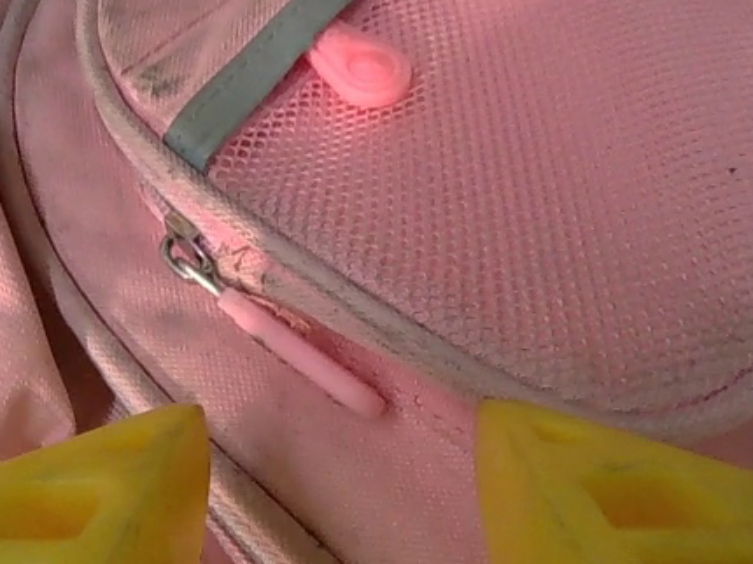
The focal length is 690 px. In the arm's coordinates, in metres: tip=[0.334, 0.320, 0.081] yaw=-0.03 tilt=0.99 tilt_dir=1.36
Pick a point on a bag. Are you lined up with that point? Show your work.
Bag: at (309, 105)
Going straight down, the gripper lands at: (308, 457)
Offset right in the image ≈ -0.004 m
Offset up in the image ≈ 0.055 m
Image right, in the arm's axes = (cos(yaw), sin(yaw)) = (cos(-0.03), sin(-0.03)) = (1.000, -0.030)
Image up, in the arm's axes = (-sin(yaw), cos(yaw)) = (0.030, 1.000)
Move = offset right * image right + offset up * image up = -0.004 * (1.000, -0.030) + 0.055 * (0.030, 1.000) = (-0.002, 0.055) m
New position = tip + move = (0.334, 0.320) + (-0.002, 0.055) = (0.332, 0.375) m
Distance to move = sqrt((-0.002)^2 + 0.055^2) = 0.055 m
Lined up (within 0.02 m)? 0.055 >= 0.02, so no
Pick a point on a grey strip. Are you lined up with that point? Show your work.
Grey strip: at (223, 105)
Going straight down, the gripper lands at: (308, 457)
Offset right in the image ≈ -0.019 m
Offset up in the image ≈ 0.053 m
Image right, in the arm's axes = (cos(yaw), sin(yaw)) = (cos(-0.03), sin(-0.03)) = (1.000, -0.030)
Image up, in the arm's axes = (-sin(yaw), cos(yaw)) = (0.030, 1.000)
Move = offset right * image right + offset up * image up = -0.019 * (1.000, -0.030) + 0.053 * (0.030, 1.000) = (-0.017, 0.054) m
New position = tip + move = (0.334, 0.320) + (-0.017, 0.054) = (0.317, 0.374) m
Distance to move = sqrt((-0.017)^2 + 0.054^2) = 0.057 m
Lined up (within 0.02 m)? 0.057 >= 0.02, so no
